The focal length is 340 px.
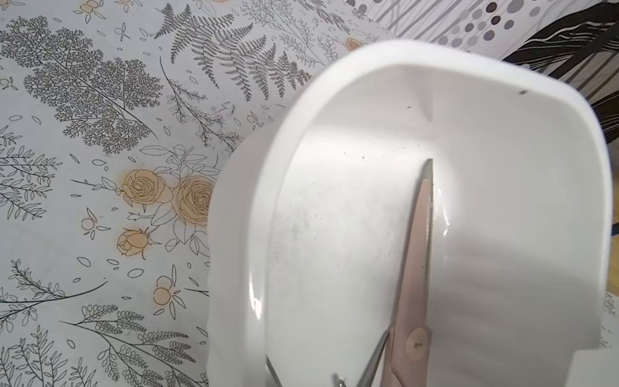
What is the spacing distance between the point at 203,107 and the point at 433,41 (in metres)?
0.35

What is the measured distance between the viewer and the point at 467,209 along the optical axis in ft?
0.60

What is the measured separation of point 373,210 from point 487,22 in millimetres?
413

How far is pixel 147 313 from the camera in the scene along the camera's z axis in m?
0.18

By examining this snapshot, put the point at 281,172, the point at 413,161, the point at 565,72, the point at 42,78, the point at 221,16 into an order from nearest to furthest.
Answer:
1. the point at 281,172
2. the point at 413,161
3. the point at 42,78
4. the point at 221,16
5. the point at 565,72

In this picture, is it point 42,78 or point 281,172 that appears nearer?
point 281,172

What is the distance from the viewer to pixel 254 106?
0.990 ft

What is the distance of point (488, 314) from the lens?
0.18 metres

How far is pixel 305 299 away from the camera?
145 millimetres

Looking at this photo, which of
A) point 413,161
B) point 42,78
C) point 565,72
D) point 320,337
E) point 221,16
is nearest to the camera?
point 320,337

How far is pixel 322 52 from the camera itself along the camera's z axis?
1.263 ft

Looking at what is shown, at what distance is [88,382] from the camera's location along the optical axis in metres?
0.15

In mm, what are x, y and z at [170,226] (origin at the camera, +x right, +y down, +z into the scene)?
(-92, 21, 215)

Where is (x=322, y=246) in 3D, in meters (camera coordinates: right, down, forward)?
(0.005, 0.022, 0.151)

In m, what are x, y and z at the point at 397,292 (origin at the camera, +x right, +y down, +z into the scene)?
(0.041, 0.046, 0.176)

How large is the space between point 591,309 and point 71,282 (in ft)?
0.80

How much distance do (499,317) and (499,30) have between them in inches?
16.25

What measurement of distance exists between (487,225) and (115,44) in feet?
0.91

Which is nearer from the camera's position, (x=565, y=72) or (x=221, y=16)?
(x=221, y=16)

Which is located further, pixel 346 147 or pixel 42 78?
pixel 42 78

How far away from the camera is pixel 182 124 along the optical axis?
0.26 meters

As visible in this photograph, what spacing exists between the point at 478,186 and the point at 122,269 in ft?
0.63

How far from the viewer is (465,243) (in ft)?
0.61
